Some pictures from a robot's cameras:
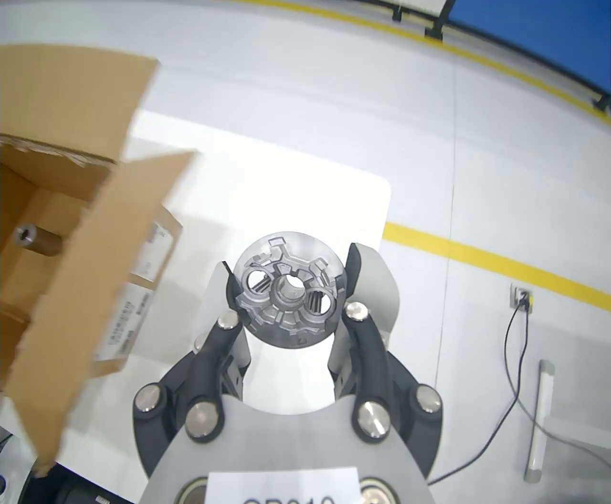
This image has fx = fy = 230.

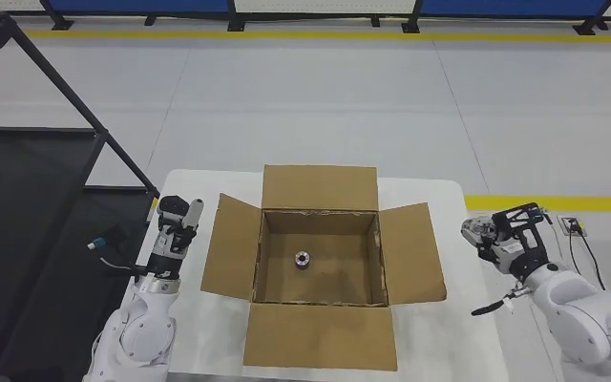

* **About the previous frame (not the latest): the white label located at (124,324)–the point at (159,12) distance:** 2.3 m.
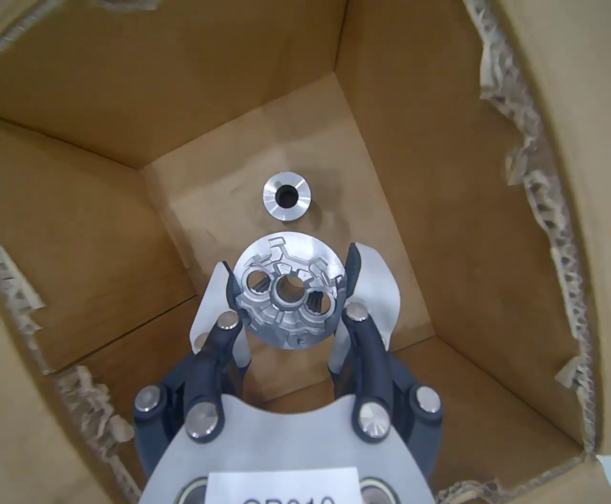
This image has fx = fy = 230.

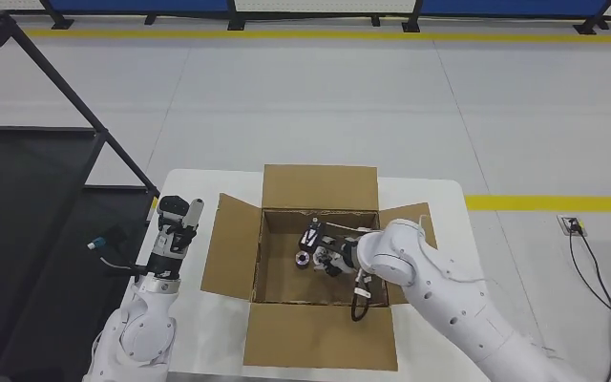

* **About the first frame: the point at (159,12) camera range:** 1.5 m.
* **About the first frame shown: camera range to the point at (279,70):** 1.3 m.
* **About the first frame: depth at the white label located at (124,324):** 0.3 m.
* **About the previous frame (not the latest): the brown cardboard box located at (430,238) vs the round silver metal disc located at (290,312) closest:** The round silver metal disc.
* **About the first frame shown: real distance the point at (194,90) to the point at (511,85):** 2.1 m.
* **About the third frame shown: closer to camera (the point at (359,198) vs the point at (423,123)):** The point at (423,123).
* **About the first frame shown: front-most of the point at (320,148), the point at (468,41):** The point at (320,148).
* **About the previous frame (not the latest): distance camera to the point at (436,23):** 0.1 m.
